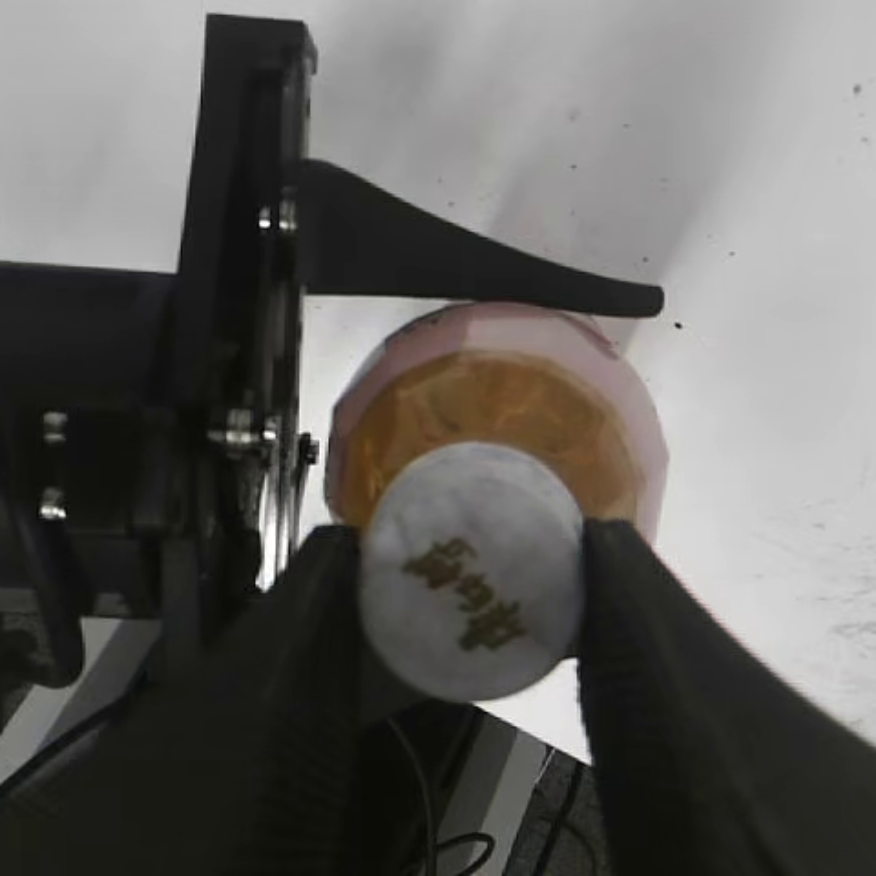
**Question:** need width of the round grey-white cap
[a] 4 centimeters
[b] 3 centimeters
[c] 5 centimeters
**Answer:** b

